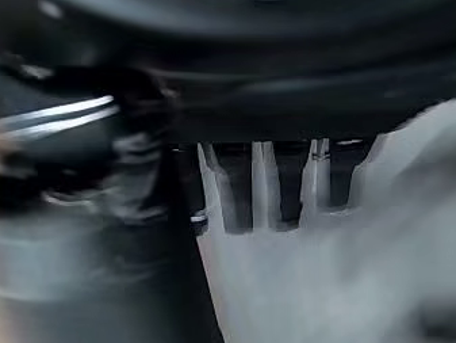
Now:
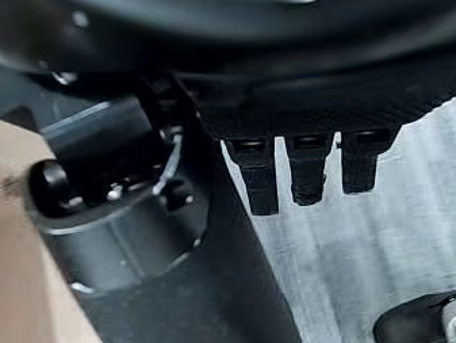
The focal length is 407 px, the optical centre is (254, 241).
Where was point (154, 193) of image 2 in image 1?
moved
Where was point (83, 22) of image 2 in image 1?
on the gripper
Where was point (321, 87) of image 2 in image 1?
on the gripper
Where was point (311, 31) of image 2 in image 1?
on the gripper
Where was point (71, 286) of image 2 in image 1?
on the gripper
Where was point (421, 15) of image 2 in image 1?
on the gripper
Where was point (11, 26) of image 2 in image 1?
on the gripper
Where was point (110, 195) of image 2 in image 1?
moved
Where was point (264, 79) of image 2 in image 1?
on the gripper
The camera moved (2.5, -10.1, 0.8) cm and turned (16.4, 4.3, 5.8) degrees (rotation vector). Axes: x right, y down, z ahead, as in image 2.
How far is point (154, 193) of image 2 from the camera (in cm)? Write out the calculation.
Match in image 1: it moved, so can't triangulate
Depth ≈ 6.4 cm
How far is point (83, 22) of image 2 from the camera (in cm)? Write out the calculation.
Match in image 1: it moves with the camera, so can't triangulate
Depth ≈ 4.9 cm
